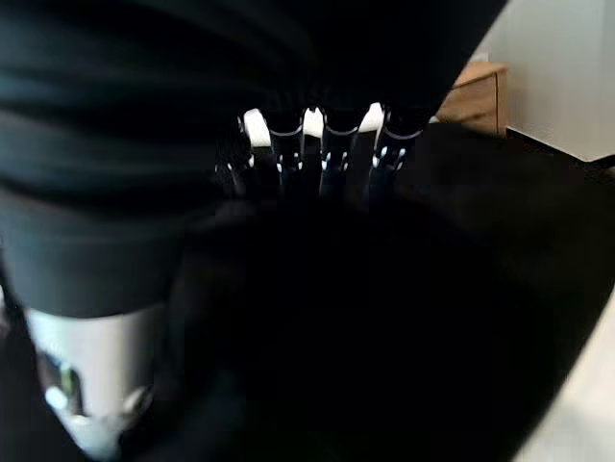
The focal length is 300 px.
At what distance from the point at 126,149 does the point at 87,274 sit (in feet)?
0.093

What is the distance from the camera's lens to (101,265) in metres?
0.062

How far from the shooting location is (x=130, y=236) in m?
0.060

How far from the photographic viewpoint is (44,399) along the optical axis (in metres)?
0.114

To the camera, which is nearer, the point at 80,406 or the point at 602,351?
the point at 80,406

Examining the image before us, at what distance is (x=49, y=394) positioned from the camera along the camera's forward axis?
7.6cm

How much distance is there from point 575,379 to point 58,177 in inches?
9.07

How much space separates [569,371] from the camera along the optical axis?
11.3 cm

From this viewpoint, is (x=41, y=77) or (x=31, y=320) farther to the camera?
(x=31, y=320)

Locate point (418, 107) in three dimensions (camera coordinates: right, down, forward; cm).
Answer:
(3.6, -4.0, 8.8)

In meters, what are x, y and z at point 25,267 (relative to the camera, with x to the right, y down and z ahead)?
(-0.055, 0.004, 0.062)

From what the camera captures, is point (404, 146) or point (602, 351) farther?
point (602, 351)

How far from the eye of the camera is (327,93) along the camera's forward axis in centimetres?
7.6

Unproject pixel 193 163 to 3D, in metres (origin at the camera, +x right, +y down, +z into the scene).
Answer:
(-0.020, -0.017, 0.062)

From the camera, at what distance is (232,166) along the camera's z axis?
0.144m

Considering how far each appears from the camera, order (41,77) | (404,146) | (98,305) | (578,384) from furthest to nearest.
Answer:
(578,384)
(404,146)
(98,305)
(41,77)

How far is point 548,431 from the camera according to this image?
150 mm

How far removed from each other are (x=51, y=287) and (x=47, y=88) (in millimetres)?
40

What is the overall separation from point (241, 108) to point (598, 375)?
215 mm

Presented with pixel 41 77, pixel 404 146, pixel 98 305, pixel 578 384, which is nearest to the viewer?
pixel 41 77

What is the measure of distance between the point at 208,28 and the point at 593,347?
8.88 inches

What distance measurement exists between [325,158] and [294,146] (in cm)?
1.5

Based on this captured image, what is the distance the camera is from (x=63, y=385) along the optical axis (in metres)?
0.073
